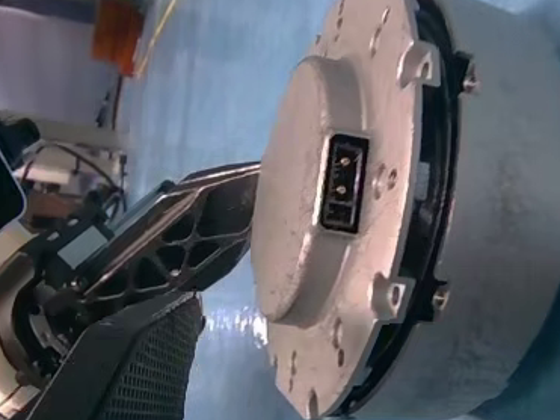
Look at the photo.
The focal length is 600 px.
Query: For this image, determine the depth of point (x=243, y=106).
(1) 218 millimetres
(2) 355 millimetres
Result: (2) 355 millimetres
Query: Point (x=104, y=404) or point (x=364, y=336): which one is farther away from the camera?
(1) point (x=104, y=404)
(2) point (x=364, y=336)
Result: (2) point (x=364, y=336)
Query: Give me the depth of point (x=95, y=417).
(1) 139 millimetres
(2) 65 millimetres
Result: (2) 65 millimetres
Query: What is the depth value of point (x=462, y=357)?
(1) 100 millimetres
(2) 217 millimetres
(3) 46 millimetres
(4) 22 millimetres
Result: (1) 100 millimetres
Query: Could you figure out which of the motor housing at (x=491, y=212) and point (x=64, y=386) is farther away?
(1) point (x=64, y=386)
(2) the motor housing at (x=491, y=212)
Result: (2) the motor housing at (x=491, y=212)
Query: How far apart are point (x=64, y=386) and the motor housing at (x=491, y=212) in real space, point to point?
(1) 67 millimetres
(2) 40 millimetres
Result: (1) 67 millimetres
